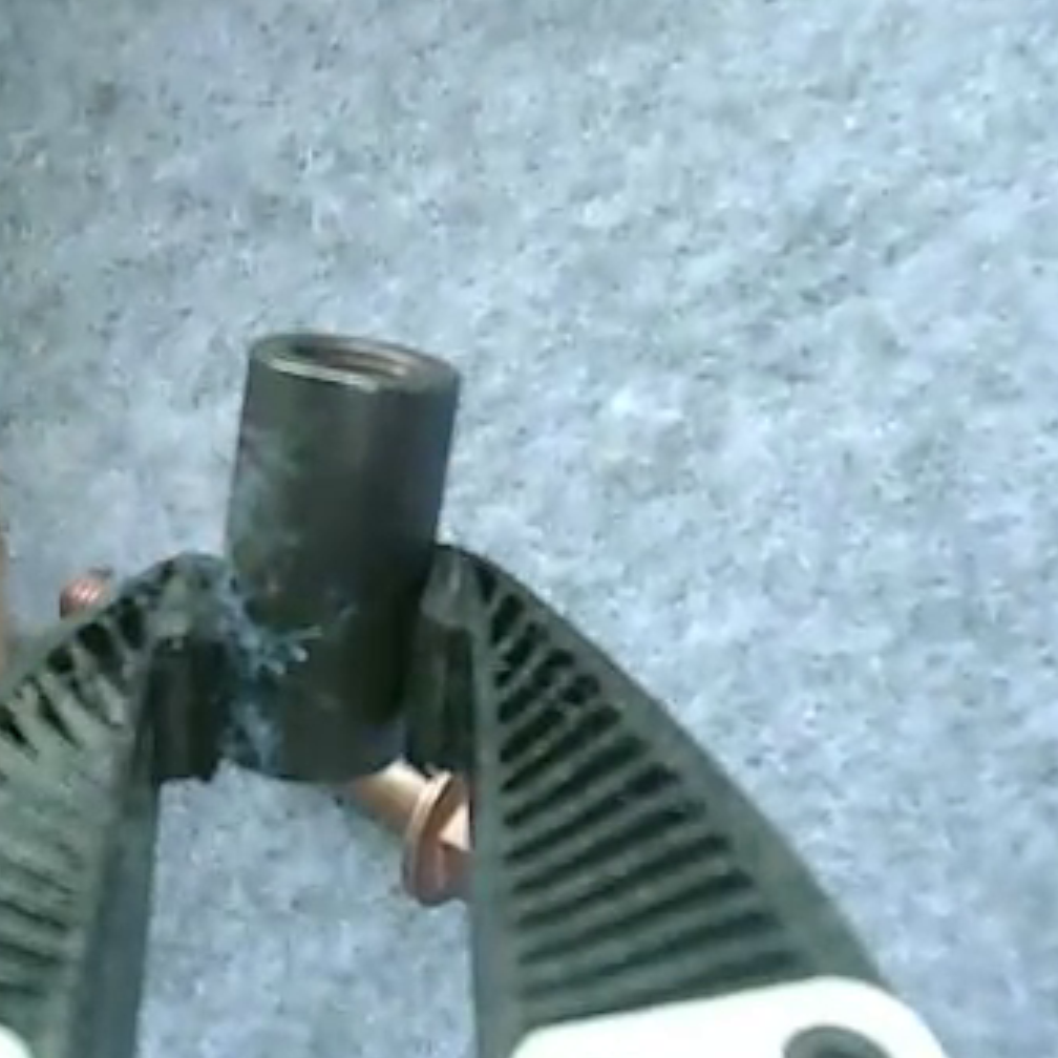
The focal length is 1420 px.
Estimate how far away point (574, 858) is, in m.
0.089
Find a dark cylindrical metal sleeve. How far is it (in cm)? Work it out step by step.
Pixel: (344, 445)
Endpoints: (295, 779), (358, 343)
Apparent span = √((358 - 295)² + (779 - 343)²) = 441 px
Actual span ≈ 3.5 cm
Depth = focal length × actual span / apparent span = 1420 × 3.5 / 441 = 11.3 cm
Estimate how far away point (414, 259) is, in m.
0.201
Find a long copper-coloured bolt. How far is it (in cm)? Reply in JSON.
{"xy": [420, 807], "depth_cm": 15.7}
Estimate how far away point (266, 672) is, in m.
0.114
